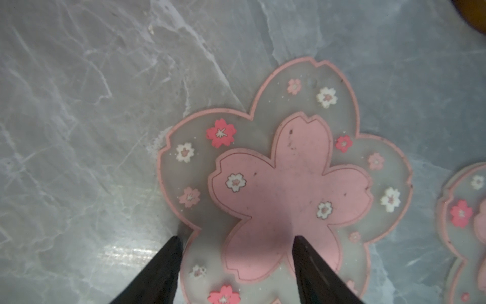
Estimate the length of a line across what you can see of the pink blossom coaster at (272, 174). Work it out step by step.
Actual size ≈ 14.9 cm
Edge pixels: (172, 210), (406, 160)
Apparent size = √((406 − 172)² + (210 − 160)²) = 239 px
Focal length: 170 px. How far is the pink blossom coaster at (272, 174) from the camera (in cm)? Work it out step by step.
Depth = focal length × actual size ÷ apparent size = 170 × 14.9 ÷ 239 = 10.6 cm
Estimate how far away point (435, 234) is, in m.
0.12
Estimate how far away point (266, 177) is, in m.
0.10
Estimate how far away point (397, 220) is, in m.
0.11
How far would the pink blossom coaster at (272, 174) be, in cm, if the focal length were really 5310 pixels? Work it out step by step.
Depth = focal length × actual size ÷ apparent size = 5310 × 14.9 ÷ 239 = 331.0 cm
